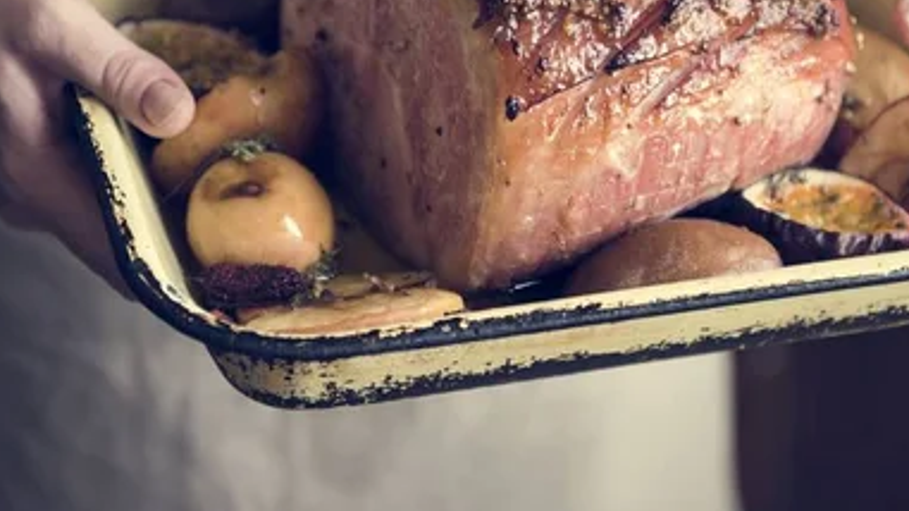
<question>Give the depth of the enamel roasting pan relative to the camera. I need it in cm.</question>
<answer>89.0 cm</answer>
